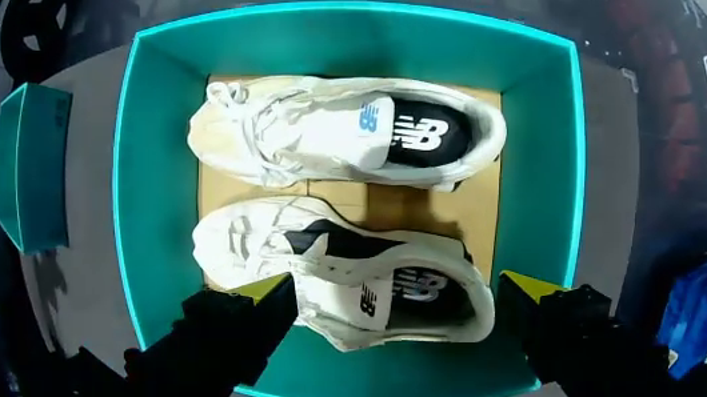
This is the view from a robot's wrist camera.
The picture puts the shoebox at (463, 215) at a depth of 30.5 cm.
Width-wise, the shoe tongue at (351, 129) comes in at 5.0 cm.
The Euclidean distance from the shoe tongue at (351, 129) to the insole at (431, 136) measures 6.5 cm.
